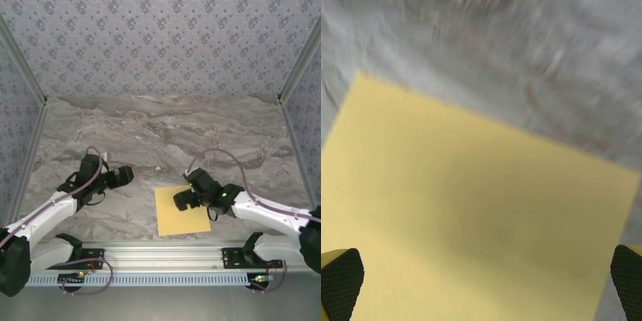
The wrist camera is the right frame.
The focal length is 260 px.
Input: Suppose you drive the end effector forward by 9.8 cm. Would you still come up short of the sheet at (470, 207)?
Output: no
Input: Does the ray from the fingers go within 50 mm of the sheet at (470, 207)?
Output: yes
